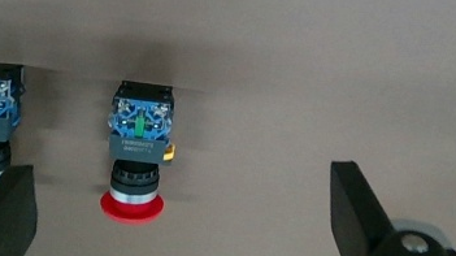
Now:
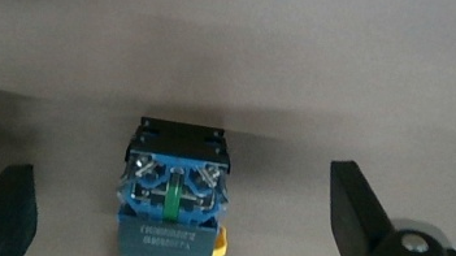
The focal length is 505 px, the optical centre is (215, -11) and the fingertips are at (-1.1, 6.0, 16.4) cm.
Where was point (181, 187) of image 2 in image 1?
[144, 117]
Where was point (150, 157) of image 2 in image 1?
[126, 101]
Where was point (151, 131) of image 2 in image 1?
[127, 88]
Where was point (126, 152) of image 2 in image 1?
[113, 98]
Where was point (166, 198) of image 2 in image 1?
[136, 124]
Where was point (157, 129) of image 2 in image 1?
[131, 86]
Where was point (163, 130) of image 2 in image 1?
[133, 87]
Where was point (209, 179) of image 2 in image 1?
[160, 113]
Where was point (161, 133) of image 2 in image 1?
[133, 88]
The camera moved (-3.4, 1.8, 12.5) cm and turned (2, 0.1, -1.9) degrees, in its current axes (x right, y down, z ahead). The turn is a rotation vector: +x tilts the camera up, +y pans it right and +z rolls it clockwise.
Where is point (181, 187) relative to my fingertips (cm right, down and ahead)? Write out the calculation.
In image 1: (144, 117)
Lens distortion: small
With the camera's turn undone = (144, 117) rotated by (-2, -0.1, 1.9) degrees = (138, 133)
Disparity in y = 133 - 187 = -54 px
Pixels from centre = 133 - (-11) = 144 px
Depth = (focal length × move down - pixels from centre × move ahead) / disparity = (505 × 1.8 - 144 × 12.5) / (-54) = (909 - 1800) / (-54) = -891 / (-54) = 16.5 cm
Right of the camera = (x - centre x) × depth / focal length = (181 - 215) × 16.5 / 505 = -1.1 cm
Down from the camera = (y - centre y) × depth / focal length = (187 - (-11)) × 16.5 / 505 = 6.5 cm
From the fingertips = (right, down, depth) - fingertips = (-1.1, 6.5, 16.5) - (-1.1, 6.0, 16.4) = (0.0, 0.5, 0.1) cm
Is that point where the fingertips would close? yes
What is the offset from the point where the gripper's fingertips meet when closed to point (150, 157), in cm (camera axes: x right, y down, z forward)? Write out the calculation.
In image 1: (126, 101)
Lens distortion: small
With the camera's turn undone = (126, 101) rotated by (-2, -0.1, 1.9) degrees = (120, 117)
Disparity in y = 117 - 157 = -40 px
Pixels from centre = 117 - (-11) = 128 px
Depth = (focal length × move down - pixels from centre × move ahead) / disparity = (505 × 1.8 - 128 × 12.5) / (-40) = (909 - 1600) / (-40) = -691 / (-40) = 17.3 cm
Right of the camera = (x - centre x) × depth / focal length = (150 - 215) × 17.3 / 505 = -2.2 cm
Down from the camera = (y - centre y) × depth / focal length = (157 - (-11)) × 17.3 / 505 = 5.8 cm
From the fingertips = (right, down, depth) - fingertips = (-2.2, 5.8, 17.3) - (-1.1, 6.0, 16.4) = (-1.1, -0.2, 0.9) cm
Is that point where the fingertips would close? maybe
